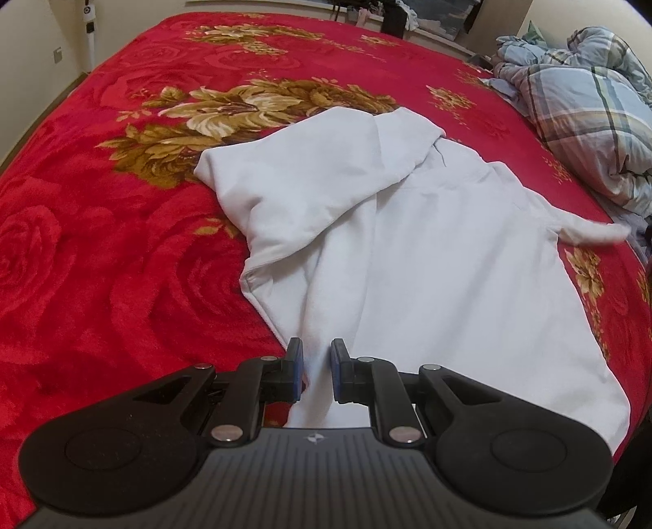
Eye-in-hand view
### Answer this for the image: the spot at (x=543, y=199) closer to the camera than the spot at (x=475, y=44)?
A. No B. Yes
B.

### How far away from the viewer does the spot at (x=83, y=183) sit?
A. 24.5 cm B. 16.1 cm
A.

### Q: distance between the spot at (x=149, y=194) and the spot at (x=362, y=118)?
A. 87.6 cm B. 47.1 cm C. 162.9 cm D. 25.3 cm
D.

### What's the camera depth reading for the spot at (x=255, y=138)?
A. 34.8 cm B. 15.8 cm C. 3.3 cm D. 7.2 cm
A.

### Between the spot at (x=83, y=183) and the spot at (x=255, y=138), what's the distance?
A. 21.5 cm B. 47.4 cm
A.

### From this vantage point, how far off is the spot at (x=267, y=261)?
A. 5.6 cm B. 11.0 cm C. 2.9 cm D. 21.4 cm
D.

